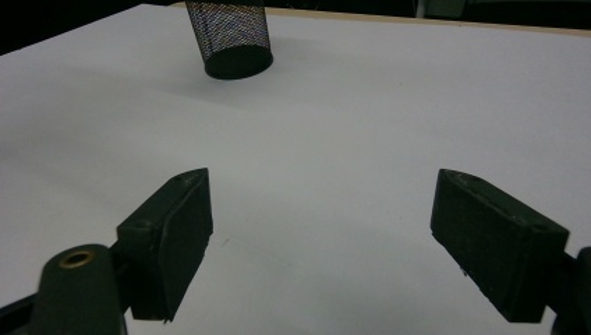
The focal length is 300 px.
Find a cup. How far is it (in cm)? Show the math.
Pixel: (229, 21)
Endpoints: (197, 42), (266, 30)
Span in pixels = √((266 - 197)² + (42 - 30)²) = 70 px
Actual span ≈ 7.5 cm
Depth = focal length × actual span / span in pixels = 300 × 7.5 / 70 = 32.1 cm
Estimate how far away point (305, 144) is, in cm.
24.5
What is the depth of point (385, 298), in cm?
15.3
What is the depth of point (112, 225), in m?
0.202
